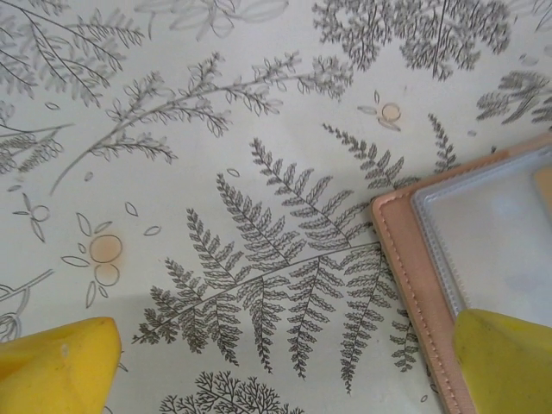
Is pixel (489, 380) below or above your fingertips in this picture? In the picture, pixel (489, 380) is below the fingertips.
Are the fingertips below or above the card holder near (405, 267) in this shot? In the shot, the fingertips are below the card holder near (405, 267).
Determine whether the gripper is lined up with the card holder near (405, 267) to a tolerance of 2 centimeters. no
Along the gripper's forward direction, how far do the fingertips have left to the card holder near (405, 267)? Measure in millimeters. Looks like 31 millimeters.
